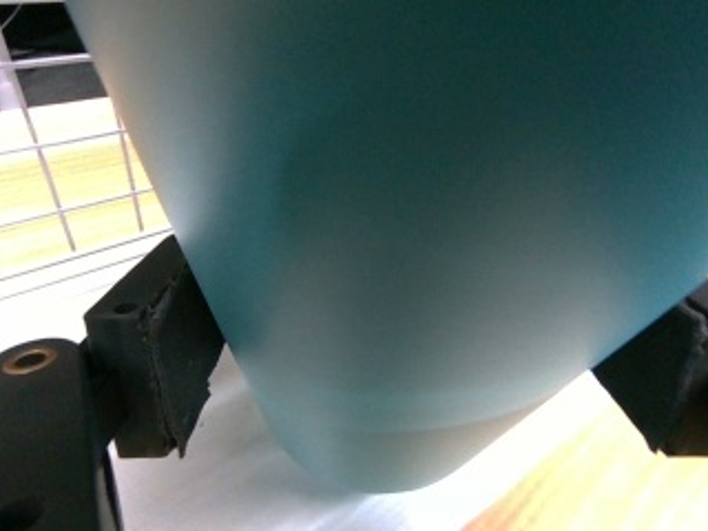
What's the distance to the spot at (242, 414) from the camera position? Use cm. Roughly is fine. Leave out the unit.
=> 16
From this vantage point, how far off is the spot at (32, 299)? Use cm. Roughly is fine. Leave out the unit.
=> 17
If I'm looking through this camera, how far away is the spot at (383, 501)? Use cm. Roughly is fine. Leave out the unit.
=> 15
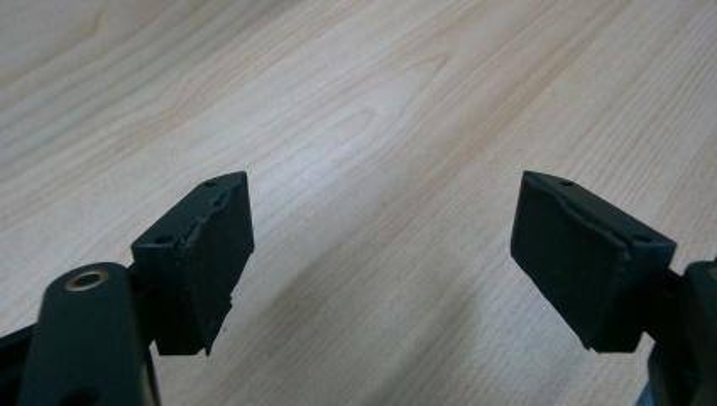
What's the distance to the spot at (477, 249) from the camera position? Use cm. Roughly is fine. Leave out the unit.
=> 13
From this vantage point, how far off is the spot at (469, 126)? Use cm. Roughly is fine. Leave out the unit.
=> 16
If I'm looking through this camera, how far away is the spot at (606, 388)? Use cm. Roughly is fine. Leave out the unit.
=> 12
